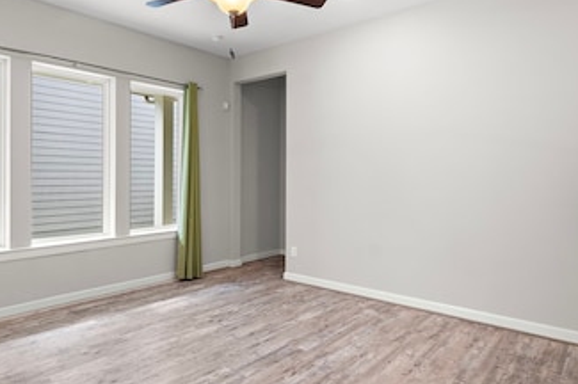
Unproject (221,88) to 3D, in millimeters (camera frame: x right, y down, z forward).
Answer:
(-961, -1442, 5813)

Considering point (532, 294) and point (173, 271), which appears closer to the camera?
point (532, 294)

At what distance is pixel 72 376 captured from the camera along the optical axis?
272 centimetres

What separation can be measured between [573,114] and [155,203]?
4.31 metres

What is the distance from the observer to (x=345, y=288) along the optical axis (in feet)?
16.3

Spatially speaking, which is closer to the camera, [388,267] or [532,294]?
[532,294]

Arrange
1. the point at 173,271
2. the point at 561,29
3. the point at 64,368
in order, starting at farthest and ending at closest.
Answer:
1. the point at 173,271
2. the point at 561,29
3. the point at 64,368

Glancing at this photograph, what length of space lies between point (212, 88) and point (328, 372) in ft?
13.0

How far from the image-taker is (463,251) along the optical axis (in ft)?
13.7

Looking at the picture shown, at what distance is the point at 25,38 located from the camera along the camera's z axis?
3.72 m

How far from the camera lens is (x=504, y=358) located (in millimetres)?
3347

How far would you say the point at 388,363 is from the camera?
317cm

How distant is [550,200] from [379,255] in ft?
5.29

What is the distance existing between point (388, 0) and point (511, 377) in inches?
128

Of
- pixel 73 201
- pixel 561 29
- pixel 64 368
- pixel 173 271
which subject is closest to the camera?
pixel 64 368

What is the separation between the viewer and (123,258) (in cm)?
471

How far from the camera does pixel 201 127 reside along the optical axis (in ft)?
18.2

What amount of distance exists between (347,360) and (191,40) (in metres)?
3.89

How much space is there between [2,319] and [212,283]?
87.5 inches

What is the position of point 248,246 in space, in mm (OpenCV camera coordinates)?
(-662, 797, 6537)

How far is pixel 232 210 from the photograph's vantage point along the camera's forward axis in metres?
6.05

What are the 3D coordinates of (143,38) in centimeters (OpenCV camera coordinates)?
(-170, -178, 475)

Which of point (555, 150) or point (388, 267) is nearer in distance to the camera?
point (555, 150)
